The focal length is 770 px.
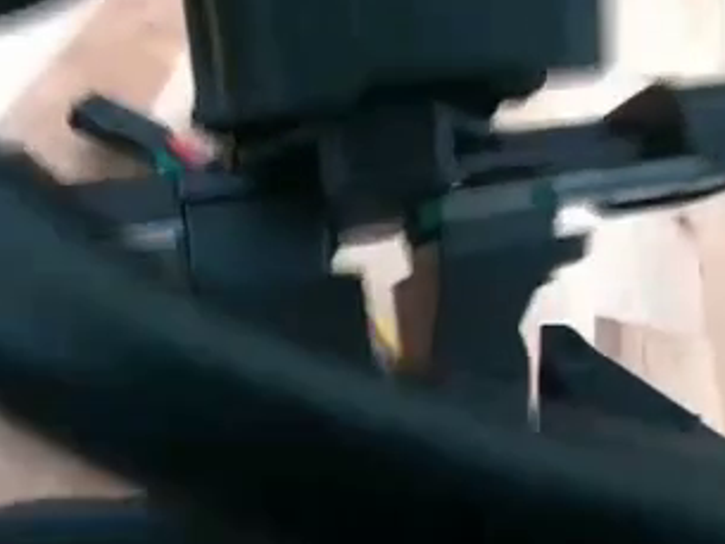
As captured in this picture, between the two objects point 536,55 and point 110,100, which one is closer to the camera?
point 536,55

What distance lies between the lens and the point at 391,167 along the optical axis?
130mm

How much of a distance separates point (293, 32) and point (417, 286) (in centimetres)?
7.7

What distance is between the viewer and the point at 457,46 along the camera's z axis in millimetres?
91

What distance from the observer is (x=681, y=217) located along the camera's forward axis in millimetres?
304

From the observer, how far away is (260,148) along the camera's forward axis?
0.14 meters

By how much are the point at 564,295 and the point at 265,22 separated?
0.677 ft

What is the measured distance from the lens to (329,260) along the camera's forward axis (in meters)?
0.14

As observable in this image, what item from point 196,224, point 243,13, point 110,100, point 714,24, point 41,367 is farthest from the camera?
point 714,24

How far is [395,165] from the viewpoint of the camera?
0.427ft

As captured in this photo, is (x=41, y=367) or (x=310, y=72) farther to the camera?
(x=310, y=72)

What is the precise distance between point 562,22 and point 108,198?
0.302 ft

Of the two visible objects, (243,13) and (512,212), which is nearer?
(243,13)

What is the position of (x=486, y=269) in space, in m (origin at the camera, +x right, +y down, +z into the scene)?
(0.023, -0.001, 0.139)

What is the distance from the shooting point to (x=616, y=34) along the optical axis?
380mm

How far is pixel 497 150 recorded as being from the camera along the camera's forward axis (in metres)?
0.15

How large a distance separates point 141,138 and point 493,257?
179mm

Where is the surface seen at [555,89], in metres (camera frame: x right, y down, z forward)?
(0.088, -0.084, 0.342)

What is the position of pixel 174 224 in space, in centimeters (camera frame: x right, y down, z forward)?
(-3.2, -0.9, 14.0)

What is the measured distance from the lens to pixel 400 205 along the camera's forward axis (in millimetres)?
140

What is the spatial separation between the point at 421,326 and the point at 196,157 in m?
0.16

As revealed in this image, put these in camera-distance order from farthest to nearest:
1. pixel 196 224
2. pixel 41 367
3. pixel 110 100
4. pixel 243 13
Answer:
pixel 110 100 → pixel 196 224 → pixel 243 13 → pixel 41 367
